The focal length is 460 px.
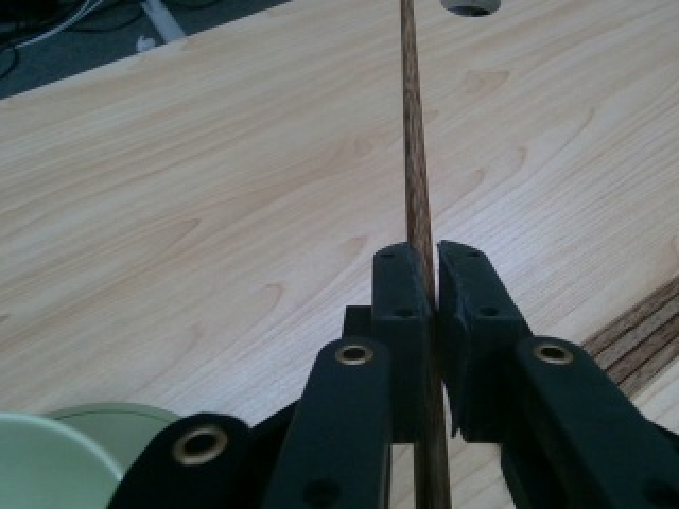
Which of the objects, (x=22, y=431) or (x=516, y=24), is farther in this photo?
(x=516, y=24)

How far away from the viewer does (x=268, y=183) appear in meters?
0.271

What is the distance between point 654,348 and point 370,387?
18.7 centimetres

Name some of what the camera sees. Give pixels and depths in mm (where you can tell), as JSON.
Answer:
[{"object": "light green bowl", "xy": [5, 457], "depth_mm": 143}, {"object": "brown wooden chopstick", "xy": [414, 138]}]

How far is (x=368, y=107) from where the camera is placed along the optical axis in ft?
0.992

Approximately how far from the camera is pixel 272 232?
25.1cm

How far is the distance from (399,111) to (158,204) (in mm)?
159

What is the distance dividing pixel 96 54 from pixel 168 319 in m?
1.549

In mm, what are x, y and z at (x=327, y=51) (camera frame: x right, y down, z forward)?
(-8, -149, 340)

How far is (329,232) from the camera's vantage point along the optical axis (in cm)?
24.8

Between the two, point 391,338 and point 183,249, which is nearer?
point 391,338

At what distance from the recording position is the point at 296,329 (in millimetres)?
217

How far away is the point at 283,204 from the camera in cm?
26.1

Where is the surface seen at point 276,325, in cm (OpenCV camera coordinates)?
(-2.9, 3.3, 22.0)

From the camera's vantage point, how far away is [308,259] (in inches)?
9.41

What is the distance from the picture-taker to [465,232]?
0.790 feet

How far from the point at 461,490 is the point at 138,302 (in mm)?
170
